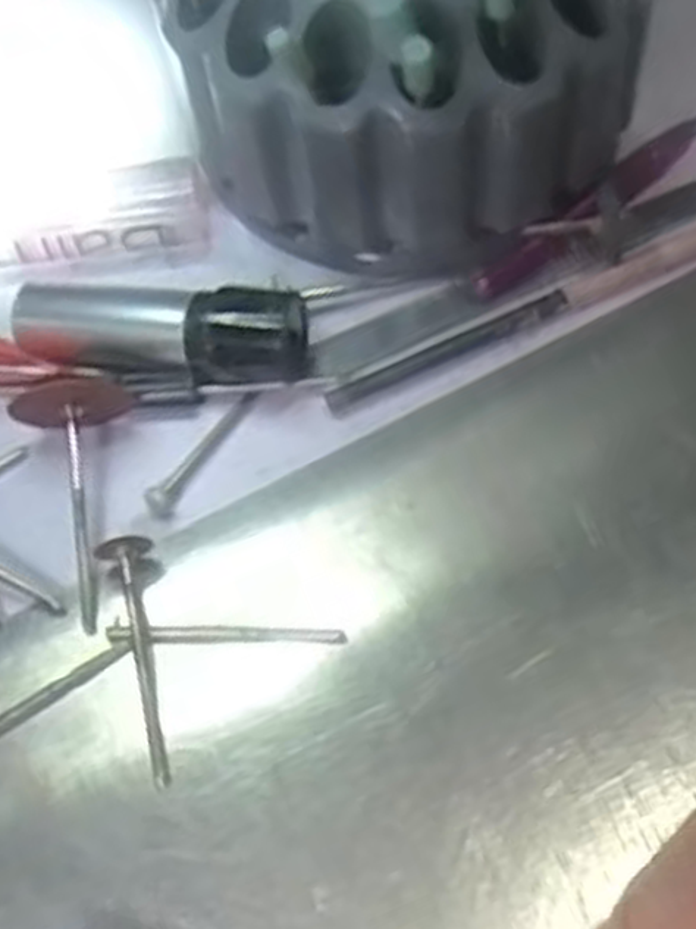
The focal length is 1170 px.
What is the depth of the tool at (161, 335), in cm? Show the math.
Edge pixels: (12, 331), (308, 335)
Physical size across the line of sight: about 6.1 cm
Size in pixels = sqrt((308 - 12)^2 + (335 - 331)^2) = 296 px
Distance from the camera = focal length * physical size / size in pixels = 1170 * 6.1 / 296 = 24.1 cm
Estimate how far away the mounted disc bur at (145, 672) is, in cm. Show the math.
Edge pixels: (135, 534), (156, 786)
Physical size across the line of sight: about 4.6 cm
Size in pixels = sqrt((156 - 135)^2 + (786 - 534)^2) = 253 px
Distance from the camera = focal length * physical size / size in pixels = 1170 * 4.6 / 253 = 21.3 cm
